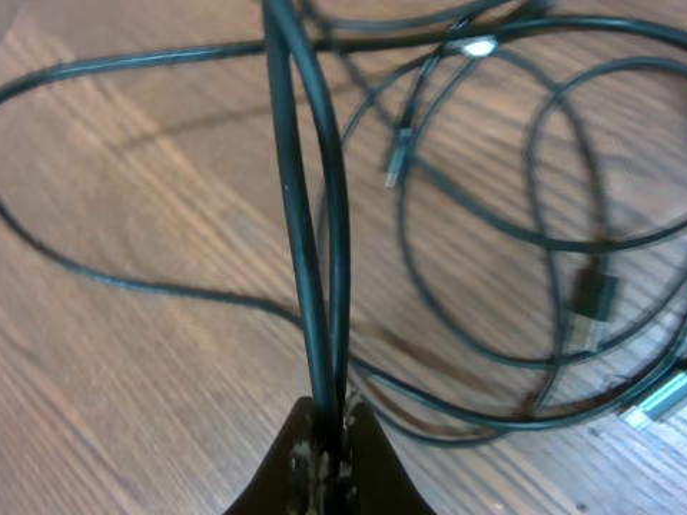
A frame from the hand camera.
Can you tell how far point <202, 89> is from the camera? [centimetres] No need to be exact. Tell me briefly.
About 27 cm.
I'd like the distance from the camera to point <571, 195>. [centimetres] No need to be exact. Tell me briefly.
It's about 20 cm away.
Estimate how far from the lens point <481, 103> is. [centimetres] No need to be exact. Tell me briefly.
About 21 cm.
Depth-wise, which is further back, point <79, 228> or point <372, 376>? Tell me briefly.
The more distant is point <79, 228>.
How far off is point <468, 55> from whoever took this picture? [centimetres] No need to be exact. Tell me briefly.
That's 22 cm.
Work out how far point <468, 299> is from the camera's viewpoint. [centimetres] No need to be exact. Tell me briefly.
About 21 cm from the camera.
If you stretched a string from point <79, 228> straight to point <468, 55>, how long would it be? [centimetres] No need to be exact. Tell me briefly.
I get 25 cm.
